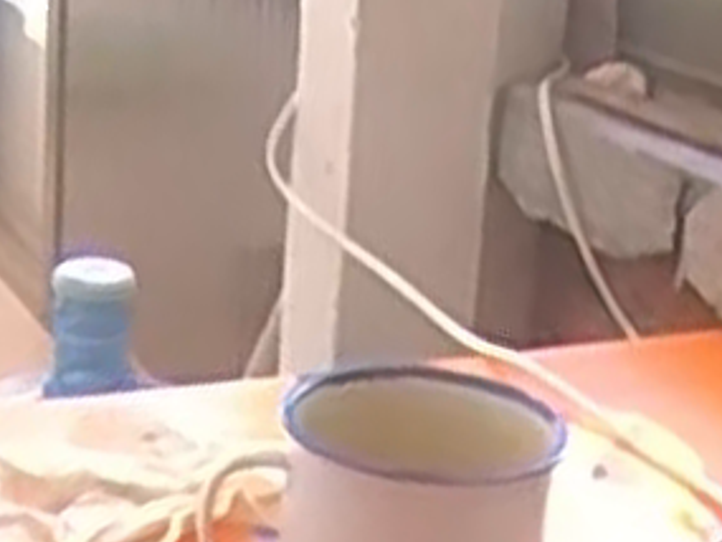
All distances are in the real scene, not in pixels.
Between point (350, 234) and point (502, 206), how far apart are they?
0.102m

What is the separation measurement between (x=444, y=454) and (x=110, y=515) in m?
0.155

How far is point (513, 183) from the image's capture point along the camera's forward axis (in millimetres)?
1231

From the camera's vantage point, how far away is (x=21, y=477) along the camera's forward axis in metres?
0.793

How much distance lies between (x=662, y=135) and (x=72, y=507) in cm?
48.7

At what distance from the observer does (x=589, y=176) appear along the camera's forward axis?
1157 mm

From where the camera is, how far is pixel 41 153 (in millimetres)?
2550

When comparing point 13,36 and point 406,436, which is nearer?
point 406,436

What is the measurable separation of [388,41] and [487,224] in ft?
0.476

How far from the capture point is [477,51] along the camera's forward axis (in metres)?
1.186

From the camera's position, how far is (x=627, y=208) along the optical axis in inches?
45.16

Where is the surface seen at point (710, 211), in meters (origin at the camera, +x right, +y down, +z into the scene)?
(0.191, -0.033, 1.055)

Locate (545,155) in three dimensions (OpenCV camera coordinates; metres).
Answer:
(0.116, -0.073, 1.198)

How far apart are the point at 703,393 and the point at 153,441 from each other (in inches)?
12.66

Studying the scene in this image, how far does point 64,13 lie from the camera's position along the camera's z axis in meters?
2.315

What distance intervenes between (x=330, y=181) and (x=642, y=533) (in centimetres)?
45.8

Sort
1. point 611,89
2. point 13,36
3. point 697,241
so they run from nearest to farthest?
point 697,241 < point 611,89 < point 13,36

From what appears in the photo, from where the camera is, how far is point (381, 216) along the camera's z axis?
1.256 m

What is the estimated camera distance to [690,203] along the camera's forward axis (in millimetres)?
1065

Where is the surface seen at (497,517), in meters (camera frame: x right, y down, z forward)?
(0.048, 0.087, 0.681)

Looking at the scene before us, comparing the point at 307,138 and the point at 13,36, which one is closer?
the point at 307,138

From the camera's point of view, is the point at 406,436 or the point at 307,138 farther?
the point at 307,138

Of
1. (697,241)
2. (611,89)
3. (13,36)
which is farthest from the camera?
(13,36)
